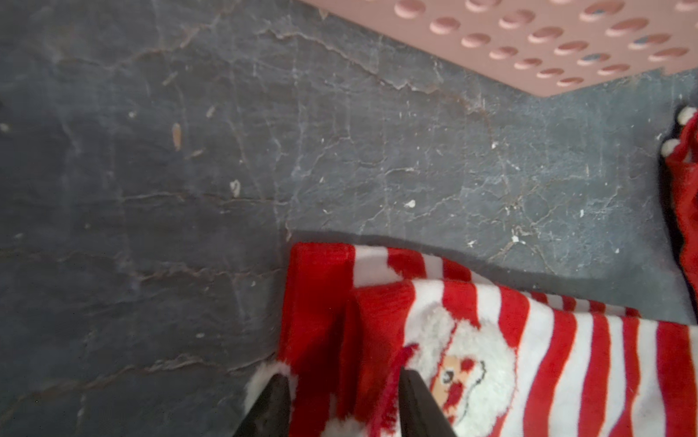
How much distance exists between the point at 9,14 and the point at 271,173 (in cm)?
7.1

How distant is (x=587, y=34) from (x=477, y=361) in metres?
0.113

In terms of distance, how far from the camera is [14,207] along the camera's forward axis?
72 mm

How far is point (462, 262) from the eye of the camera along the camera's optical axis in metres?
0.143

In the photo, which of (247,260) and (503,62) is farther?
(503,62)

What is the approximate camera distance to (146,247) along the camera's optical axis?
8.5 cm

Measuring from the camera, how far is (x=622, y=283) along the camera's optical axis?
216mm

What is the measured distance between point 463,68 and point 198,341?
14.9 centimetres

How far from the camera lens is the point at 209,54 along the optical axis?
0.296ft

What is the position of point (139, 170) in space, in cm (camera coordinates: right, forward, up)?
(-6.0, 8.3, 1.3)

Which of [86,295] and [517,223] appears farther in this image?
[517,223]

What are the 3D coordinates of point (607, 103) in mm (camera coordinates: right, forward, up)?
(165, 195, 68)

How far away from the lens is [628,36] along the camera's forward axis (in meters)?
0.100

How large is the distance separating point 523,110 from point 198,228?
0.535 feet

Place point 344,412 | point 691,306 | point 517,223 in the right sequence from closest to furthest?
1. point 344,412
2. point 517,223
3. point 691,306

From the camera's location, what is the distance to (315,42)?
0.105m

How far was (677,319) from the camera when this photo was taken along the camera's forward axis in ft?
0.871

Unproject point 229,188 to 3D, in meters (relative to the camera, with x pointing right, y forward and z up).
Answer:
(-0.038, 0.094, 0.009)

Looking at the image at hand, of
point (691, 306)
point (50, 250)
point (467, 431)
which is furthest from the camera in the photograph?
point (691, 306)

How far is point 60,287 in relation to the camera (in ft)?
0.249

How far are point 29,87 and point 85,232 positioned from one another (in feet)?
0.117

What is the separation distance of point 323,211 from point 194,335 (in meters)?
0.057

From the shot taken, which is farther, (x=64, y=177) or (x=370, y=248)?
(x=370, y=248)
